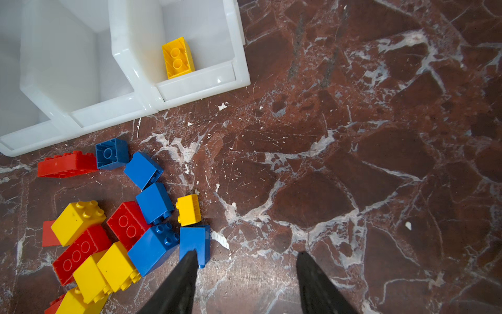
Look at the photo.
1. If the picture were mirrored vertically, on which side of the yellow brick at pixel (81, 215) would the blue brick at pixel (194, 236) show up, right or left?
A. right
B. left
A
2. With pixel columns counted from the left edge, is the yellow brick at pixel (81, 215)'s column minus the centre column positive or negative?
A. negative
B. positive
A
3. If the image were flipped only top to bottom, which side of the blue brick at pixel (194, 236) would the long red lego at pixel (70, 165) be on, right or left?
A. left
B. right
A
